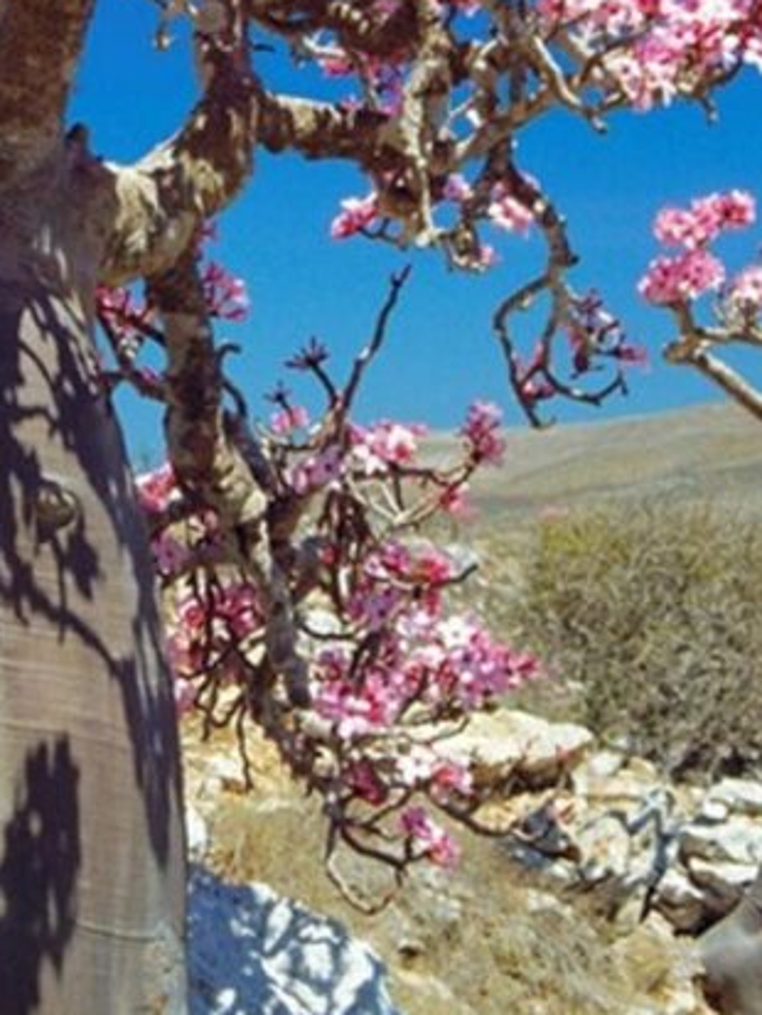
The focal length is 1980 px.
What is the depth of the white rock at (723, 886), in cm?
787.9
